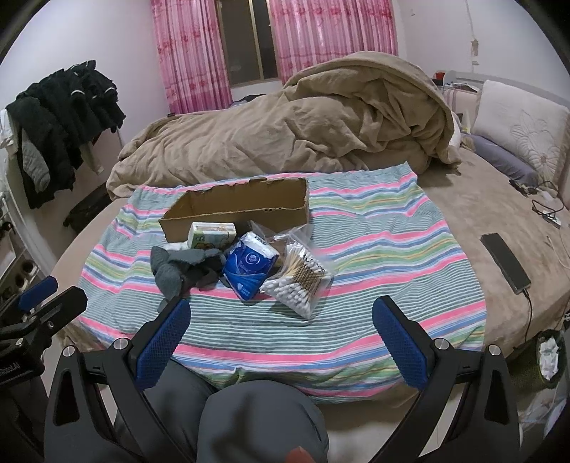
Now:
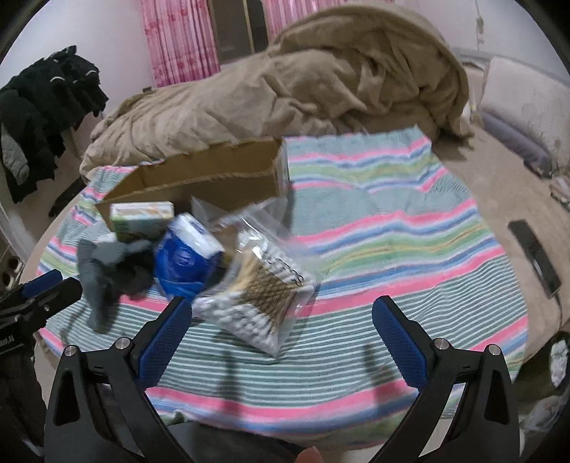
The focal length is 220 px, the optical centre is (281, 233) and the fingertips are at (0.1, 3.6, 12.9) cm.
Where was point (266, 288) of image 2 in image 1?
[306, 275]
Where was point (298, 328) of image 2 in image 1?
[321, 303]
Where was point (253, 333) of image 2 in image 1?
[298, 301]
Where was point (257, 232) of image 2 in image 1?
[298, 243]
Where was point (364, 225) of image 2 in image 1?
[361, 241]
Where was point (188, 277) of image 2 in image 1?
[255, 271]
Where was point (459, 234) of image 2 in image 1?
[430, 246]
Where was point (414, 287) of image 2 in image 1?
[394, 280]
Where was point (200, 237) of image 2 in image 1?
[263, 246]
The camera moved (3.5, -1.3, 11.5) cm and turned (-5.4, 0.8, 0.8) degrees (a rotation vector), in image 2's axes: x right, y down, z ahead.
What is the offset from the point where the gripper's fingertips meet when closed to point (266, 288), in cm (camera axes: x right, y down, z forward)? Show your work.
In image 1: (306, 275)
Lens distortion: small
Corrected for the turn = (306, 275) rotated by (5.4, -0.8, -0.8) degrees = (303, 253)
Disparity in x = 303 − 266 = 37 px
Pixels from centre = 303 − 281 = 22 px
Depth = (focal length × move right − pixels from centre × move ahead) ÷ disparity = (220 × 3.5 − 22 × 11.5) ÷ 37 = (770 − 253) ÷ 37 = 517 ÷ 37 = 14.0 cm
Right of the camera = (x − centre x) × depth ÷ focal length = (266 − 281) × 14.0 ÷ 220 = -1.0 cm
Down from the camera = (y − centre y) × depth ÷ focal length = (288 − 233) × 14.0 ÷ 220 = 3.5 cm
From the fingertips = (right, down, depth) − fingertips = (-1.0, 3.5, 14.0) − (0.1, 3.6, 12.9) = (-1.1, -0.1, 1.1) cm
Between the fingers? maybe
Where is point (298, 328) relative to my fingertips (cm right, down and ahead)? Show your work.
In image 1: (321, 303)
Lens distortion: small
Corrected for the turn = (321, 303) rotated by (5.4, -0.8, -0.8) degrees = (318, 280)
Disparity in y = 280 − 328 = -48 px
Pixels from centre = 280 − 233 = 47 px
Depth = (focal length × move down − pixels from centre × move ahead) ÷ disparity = (220 × (-1.3) − 47 × 11.5) ÷ (-48) = (-286 − 540.5) ÷ (-48) = -826.5 ÷ (-48) = 17.2 cm
Right of the camera ≈ 1.4 cm
Down from the camera ≈ 7.9 cm
From the fingertips = (right, down, depth) − fingertips = (1.4, 7.9, 17.2) − (0.1, 3.6, 12.9) = (1.3, 4.3, 4.3) cm
Between the fingers? no
